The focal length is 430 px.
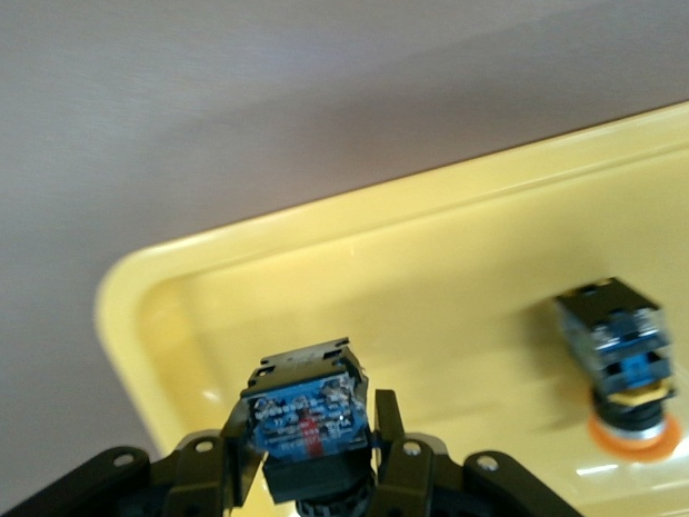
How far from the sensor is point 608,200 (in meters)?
0.186

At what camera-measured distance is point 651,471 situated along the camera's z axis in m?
0.238

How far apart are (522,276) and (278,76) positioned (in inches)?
5.48

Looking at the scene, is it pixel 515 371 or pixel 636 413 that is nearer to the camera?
pixel 636 413

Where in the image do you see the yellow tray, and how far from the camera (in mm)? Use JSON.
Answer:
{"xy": [438, 268], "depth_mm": 198}

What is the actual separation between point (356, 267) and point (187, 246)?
74mm

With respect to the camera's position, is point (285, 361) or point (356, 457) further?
point (285, 361)

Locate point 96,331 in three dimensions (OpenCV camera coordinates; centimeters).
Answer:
(-12.3, 3.6, 21.4)

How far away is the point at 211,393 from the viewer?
0.721ft

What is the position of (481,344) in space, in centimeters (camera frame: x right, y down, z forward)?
(6.8, 4.2, 21.1)

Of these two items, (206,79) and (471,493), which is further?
(206,79)

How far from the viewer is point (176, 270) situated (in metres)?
0.171

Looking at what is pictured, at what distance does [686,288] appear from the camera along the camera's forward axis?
200 millimetres

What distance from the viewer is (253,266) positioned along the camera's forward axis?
0.199m

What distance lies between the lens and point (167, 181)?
0.188 metres

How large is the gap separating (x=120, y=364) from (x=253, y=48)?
0.143m

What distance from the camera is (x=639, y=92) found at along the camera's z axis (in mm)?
172

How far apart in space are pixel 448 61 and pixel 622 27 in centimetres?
6.8
